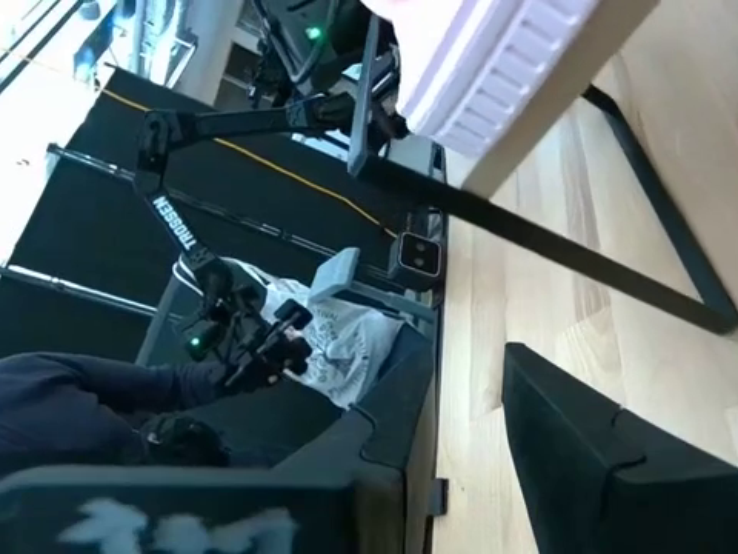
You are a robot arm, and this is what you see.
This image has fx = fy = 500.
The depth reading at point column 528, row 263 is 0.4 m.
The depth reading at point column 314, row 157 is 2.6 m.
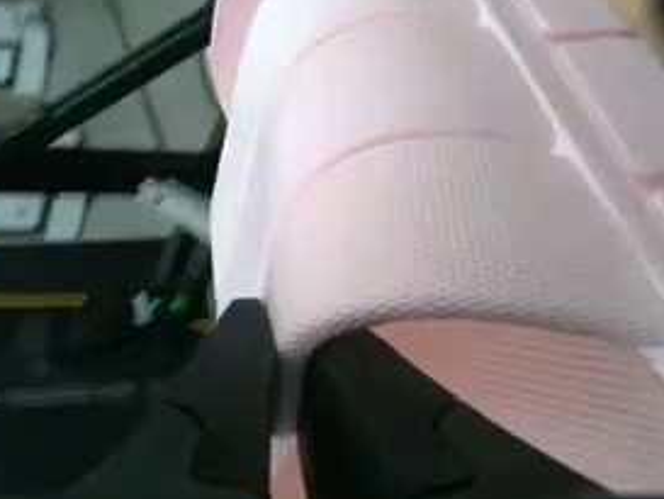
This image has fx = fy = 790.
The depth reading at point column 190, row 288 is 0.8 m.
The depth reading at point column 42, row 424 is 2.4 m.
